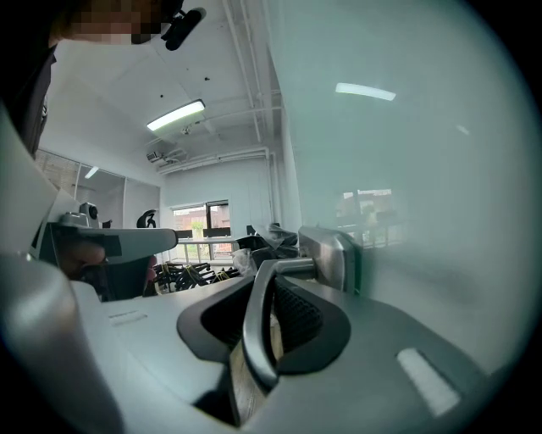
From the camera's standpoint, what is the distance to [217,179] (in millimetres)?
3467

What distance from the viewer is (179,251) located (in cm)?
365.5

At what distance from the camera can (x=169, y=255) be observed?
3377mm

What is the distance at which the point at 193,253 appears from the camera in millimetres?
3417

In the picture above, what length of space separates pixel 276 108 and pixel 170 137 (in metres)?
3.25

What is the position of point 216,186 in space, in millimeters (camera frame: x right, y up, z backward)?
(-1488, 799, -3468)

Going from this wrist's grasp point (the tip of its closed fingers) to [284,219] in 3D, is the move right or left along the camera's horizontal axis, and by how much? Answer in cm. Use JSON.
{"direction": "right", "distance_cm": 40.4}

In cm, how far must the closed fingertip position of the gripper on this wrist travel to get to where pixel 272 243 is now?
112.6

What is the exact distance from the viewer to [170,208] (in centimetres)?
370.7

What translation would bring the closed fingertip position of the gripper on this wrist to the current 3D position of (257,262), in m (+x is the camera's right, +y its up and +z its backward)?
(-0.112, -0.479, -1.272)

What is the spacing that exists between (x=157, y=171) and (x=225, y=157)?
236.5 centimetres

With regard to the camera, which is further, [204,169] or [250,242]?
[204,169]

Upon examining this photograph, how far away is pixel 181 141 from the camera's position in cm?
320.4

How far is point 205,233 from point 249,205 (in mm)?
1464

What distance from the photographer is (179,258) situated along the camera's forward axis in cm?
363.7

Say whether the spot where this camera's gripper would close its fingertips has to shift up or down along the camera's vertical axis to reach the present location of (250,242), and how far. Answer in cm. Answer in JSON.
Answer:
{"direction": "down", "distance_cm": 27.7}

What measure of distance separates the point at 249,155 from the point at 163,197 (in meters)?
3.08

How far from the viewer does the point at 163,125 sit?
1.64 meters

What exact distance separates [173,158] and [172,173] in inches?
24.54

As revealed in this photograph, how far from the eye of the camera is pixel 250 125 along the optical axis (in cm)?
313.0

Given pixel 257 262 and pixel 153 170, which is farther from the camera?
pixel 153 170

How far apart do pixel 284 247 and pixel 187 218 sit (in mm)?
3678

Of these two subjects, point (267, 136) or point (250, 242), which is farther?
point (267, 136)

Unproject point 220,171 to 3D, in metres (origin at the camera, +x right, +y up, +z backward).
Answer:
(-1.376, 1.243, -3.457)

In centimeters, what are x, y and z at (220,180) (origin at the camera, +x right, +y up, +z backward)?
(-136.2, 96.4, -345.7)
